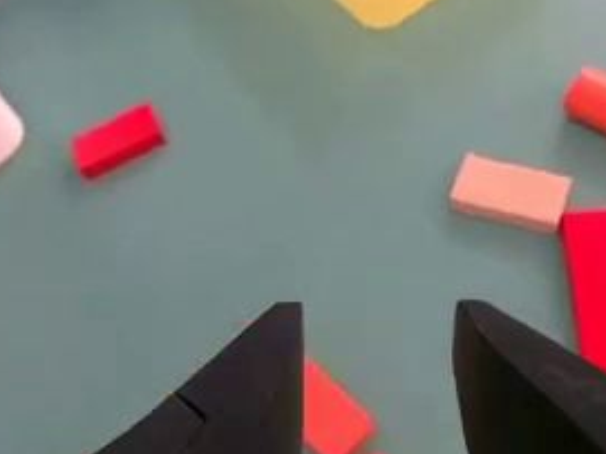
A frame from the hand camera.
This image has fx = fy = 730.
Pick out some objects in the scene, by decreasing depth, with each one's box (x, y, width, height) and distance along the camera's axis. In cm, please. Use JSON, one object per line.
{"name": "red rectangular block", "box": [72, 103, 93, 76], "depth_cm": 48.7}
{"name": "light peach block", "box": [449, 152, 123, 81], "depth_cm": 40.0}

